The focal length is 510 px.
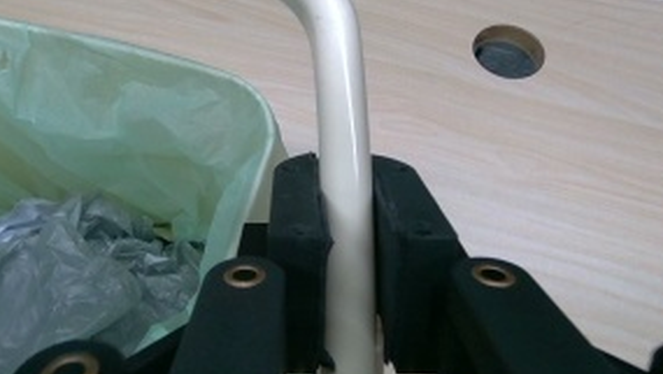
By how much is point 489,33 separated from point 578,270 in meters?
0.18

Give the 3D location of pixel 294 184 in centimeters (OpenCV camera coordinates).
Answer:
(-0.7, 0.0, 9.1)

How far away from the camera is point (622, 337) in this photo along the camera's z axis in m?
0.28

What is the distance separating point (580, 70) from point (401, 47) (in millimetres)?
124

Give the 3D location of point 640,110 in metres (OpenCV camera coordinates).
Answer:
(0.204, -0.051, 0.346)

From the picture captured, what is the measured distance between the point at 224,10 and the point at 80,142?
22.4 cm

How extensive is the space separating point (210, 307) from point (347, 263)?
3.0 cm

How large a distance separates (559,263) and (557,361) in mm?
266

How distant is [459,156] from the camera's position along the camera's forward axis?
0.33 m

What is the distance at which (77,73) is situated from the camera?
18.2 cm

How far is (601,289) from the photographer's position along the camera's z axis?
29.3 cm

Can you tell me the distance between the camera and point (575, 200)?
1.037 feet

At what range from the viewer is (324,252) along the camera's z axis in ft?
0.25

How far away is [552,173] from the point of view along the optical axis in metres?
0.32

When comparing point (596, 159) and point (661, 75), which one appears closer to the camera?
point (596, 159)

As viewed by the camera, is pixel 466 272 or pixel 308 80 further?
pixel 308 80

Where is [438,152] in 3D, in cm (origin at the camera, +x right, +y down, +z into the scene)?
(6.8, -2.3, 32.9)

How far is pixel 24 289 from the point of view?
17.9 cm

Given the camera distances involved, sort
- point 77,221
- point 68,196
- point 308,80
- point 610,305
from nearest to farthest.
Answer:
point 77,221 → point 68,196 → point 610,305 → point 308,80

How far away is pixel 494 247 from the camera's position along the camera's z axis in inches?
11.89

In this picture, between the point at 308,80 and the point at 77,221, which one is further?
the point at 308,80

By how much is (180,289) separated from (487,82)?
0.824 feet

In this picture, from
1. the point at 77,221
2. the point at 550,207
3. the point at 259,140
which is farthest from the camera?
the point at 550,207
